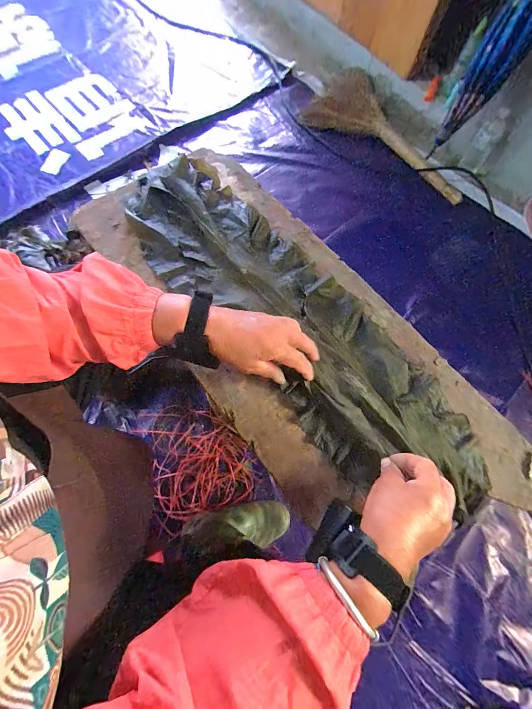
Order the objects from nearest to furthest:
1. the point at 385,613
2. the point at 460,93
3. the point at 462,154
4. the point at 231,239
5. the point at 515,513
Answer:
1. the point at 385,613
2. the point at 231,239
3. the point at 515,513
4. the point at 460,93
5. the point at 462,154

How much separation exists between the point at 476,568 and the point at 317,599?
68.9 centimetres

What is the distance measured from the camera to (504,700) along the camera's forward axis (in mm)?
619

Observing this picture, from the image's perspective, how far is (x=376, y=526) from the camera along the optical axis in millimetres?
273

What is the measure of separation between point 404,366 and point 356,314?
10.1 centimetres

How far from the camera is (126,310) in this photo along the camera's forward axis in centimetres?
30.8

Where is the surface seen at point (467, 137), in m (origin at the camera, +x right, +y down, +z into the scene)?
(0.688, -0.744, 1.031)

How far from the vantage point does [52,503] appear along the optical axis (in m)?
0.240

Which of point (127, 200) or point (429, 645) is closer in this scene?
point (127, 200)

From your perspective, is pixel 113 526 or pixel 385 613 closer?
pixel 385 613

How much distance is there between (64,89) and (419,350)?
1596mm

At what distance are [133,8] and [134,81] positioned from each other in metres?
0.460

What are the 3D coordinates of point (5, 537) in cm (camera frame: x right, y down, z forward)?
(-17.5, 12.3, 20.2)

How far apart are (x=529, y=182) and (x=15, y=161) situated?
178.8 centimetres

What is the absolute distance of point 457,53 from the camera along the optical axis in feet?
3.279

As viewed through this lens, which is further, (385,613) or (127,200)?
(127,200)

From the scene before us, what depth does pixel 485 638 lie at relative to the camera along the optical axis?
654 mm

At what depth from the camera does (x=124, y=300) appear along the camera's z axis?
312 millimetres

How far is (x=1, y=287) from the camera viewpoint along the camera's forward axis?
0.842 feet

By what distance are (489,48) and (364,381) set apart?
1.068m

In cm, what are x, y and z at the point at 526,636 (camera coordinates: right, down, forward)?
(56.0, 60.8, 64.8)

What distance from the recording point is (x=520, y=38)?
80.1 cm

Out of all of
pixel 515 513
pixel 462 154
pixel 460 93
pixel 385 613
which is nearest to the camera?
pixel 385 613
